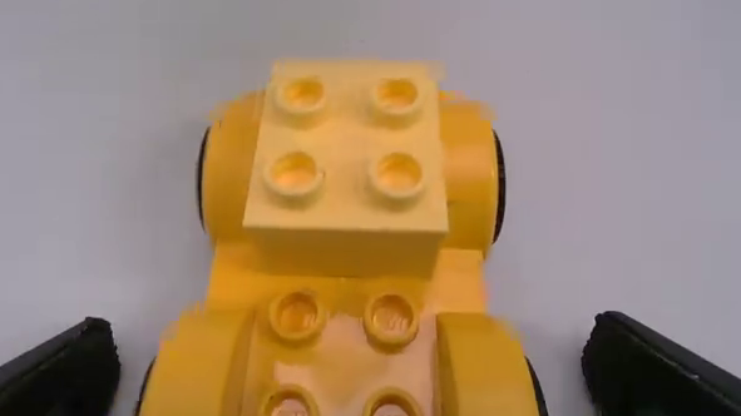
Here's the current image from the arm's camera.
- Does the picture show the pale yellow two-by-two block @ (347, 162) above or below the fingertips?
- above
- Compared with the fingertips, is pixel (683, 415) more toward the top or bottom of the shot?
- bottom
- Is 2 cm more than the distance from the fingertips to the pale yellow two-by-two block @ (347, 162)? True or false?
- false
